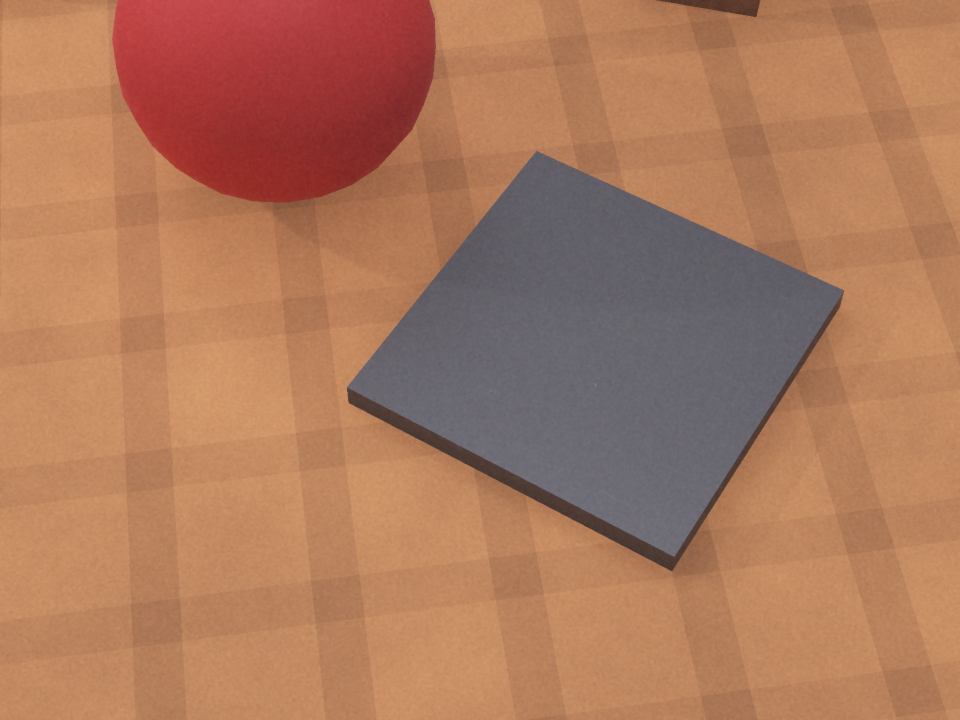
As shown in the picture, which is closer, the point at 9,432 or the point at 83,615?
the point at 83,615

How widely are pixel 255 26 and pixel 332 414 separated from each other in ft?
0.286

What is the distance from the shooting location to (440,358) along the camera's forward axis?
0.421m

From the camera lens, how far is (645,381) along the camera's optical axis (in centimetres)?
41.7

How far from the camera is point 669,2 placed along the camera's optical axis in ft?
1.629

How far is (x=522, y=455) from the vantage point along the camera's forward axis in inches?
15.99

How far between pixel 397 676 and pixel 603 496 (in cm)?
5.9

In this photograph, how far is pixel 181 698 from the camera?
1.246 ft

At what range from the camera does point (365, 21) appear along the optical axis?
0.411 m

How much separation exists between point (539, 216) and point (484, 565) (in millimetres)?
92

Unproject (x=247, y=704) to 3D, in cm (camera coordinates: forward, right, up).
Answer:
(37.9, -4.7, -7.0)

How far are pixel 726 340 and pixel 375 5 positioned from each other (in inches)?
4.27

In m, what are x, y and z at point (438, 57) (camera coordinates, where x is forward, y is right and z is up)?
(0.485, -0.011, 0.078)

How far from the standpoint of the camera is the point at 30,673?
15.09 inches

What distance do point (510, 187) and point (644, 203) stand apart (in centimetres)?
3.2

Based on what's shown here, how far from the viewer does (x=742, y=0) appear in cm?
48.9

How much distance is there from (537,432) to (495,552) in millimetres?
29

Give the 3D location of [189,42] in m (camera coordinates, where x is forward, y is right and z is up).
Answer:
(0.407, -0.063, 0.069)

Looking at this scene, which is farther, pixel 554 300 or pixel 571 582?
pixel 554 300

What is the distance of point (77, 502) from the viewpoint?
16.03 inches

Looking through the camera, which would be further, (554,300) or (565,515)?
(554,300)
